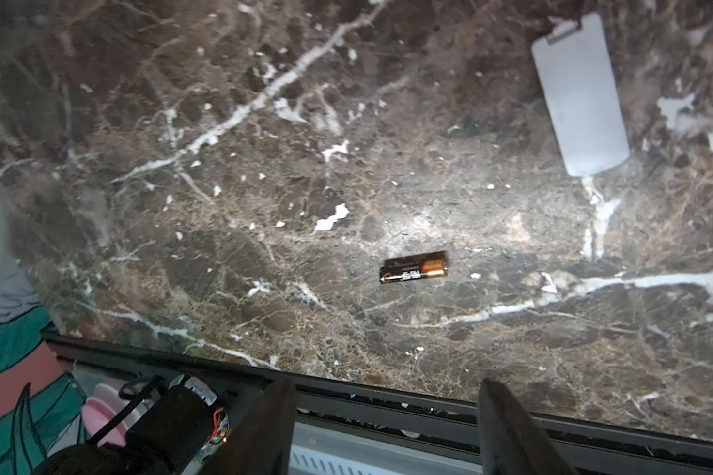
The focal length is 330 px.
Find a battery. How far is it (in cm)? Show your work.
Pixel: (426, 265)
Endpoints: (379, 271), (447, 263)
Size in the image = √((447 − 379)² + (271 − 263)²) = 68 px
Actual size ≈ 4.3 cm
Distance = focal length × actual size ÷ size in the image = 330 × 4.3 ÷ 68 = 20.9 cm
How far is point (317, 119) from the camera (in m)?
0.190
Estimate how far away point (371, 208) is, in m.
0.200
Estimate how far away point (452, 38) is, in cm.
15.1
